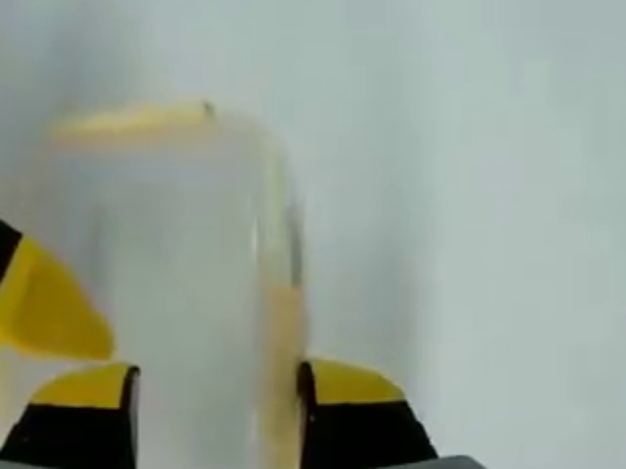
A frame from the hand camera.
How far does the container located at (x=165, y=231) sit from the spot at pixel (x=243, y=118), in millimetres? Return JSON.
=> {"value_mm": 70}
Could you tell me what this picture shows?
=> A blurry close-up shows yellow and black gripper parts near a clear, rounded-corner object with yellowish edges, against a pale, plain background.
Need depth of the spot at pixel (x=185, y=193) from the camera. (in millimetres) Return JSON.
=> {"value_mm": 202}
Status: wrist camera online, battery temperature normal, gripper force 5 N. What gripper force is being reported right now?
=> 5 N
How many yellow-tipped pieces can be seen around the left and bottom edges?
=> There are three yellow-tipped pieces.
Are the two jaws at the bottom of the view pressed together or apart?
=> Apart, with a gap between them.
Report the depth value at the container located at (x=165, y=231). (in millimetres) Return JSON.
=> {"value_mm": 200}
